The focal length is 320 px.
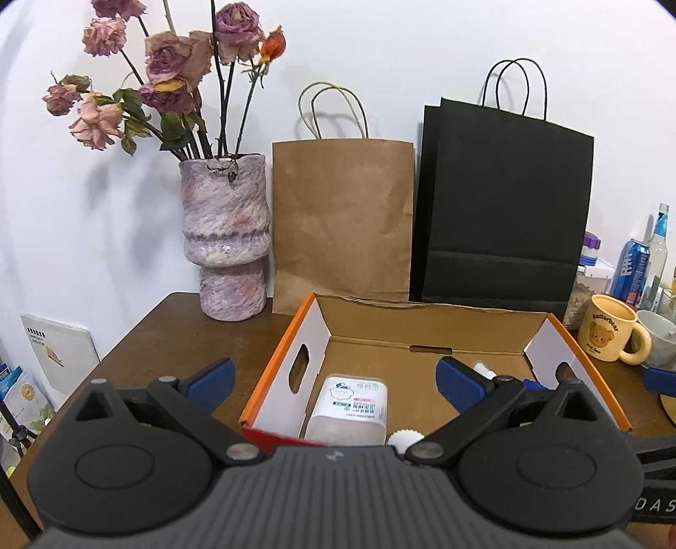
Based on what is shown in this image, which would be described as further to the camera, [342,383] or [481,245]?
[481,245]

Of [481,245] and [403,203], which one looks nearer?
[481,245]

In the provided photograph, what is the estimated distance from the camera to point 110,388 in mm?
75

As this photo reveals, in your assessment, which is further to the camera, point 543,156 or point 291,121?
point 291,121

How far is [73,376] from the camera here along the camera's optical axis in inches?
28.43

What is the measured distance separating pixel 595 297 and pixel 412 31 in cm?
52.5

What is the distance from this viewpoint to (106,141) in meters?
0.295

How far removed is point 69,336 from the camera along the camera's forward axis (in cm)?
65.7

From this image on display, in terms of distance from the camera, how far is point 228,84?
296 mm

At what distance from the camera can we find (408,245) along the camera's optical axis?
44.1cm

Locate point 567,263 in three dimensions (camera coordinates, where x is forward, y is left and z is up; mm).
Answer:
(384, -348, 28)

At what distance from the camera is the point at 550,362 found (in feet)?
1.056

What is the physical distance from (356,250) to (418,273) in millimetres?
98

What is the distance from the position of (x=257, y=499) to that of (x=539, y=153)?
0.460 m

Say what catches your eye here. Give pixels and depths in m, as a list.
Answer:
- brown paper bag [342,220]: 0.437 m
- black paper bag [503,211]: 0.371 m
- white labelled bottle [349,406]: 0.256 m
- open cardboard box [315,338]: 0.370 m

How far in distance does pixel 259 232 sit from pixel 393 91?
298 millimetres

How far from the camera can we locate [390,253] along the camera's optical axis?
0.442m

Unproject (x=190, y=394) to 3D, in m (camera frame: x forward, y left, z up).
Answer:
(0.098, 0.052, -0.040)
